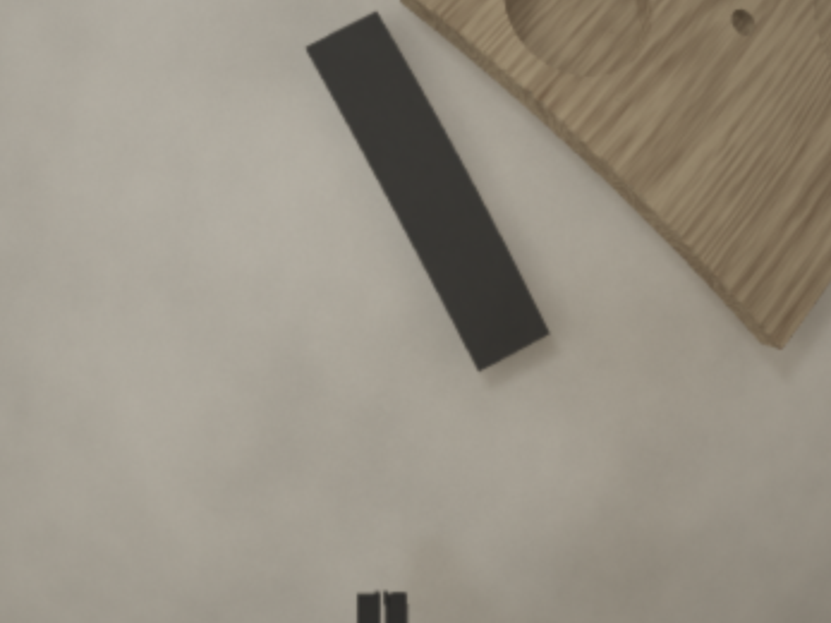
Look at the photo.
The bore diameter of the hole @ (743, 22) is 0.7 centimetres.
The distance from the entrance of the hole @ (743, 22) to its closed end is 0.5 centimetres.
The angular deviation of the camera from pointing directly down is 6°.
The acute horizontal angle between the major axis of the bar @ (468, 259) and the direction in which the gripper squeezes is 63°.
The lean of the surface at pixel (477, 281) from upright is 90°.
